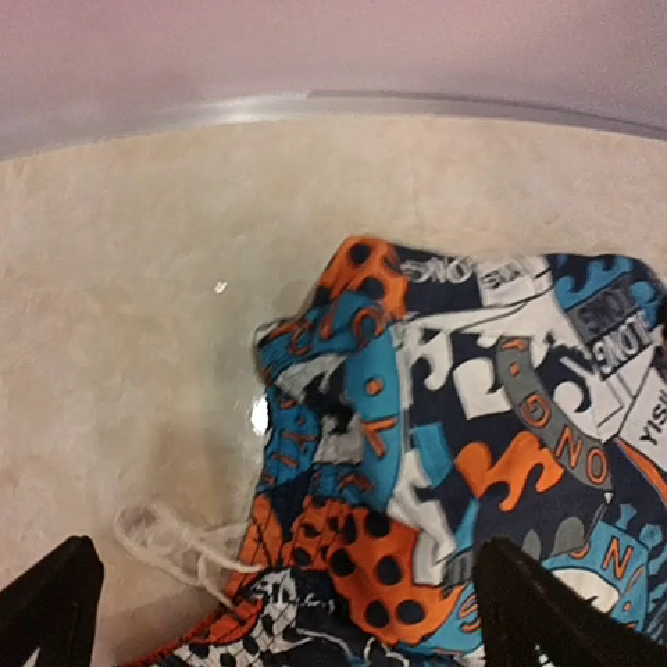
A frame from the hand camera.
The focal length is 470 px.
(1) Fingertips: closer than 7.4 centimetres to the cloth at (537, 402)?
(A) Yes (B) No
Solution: (B)
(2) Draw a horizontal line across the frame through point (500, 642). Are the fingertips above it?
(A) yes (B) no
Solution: (A)
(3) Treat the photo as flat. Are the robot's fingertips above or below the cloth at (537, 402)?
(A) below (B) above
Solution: (A)
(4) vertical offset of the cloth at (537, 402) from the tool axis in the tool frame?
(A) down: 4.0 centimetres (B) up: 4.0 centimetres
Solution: (A)
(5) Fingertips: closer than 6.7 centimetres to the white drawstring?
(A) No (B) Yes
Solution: (A)
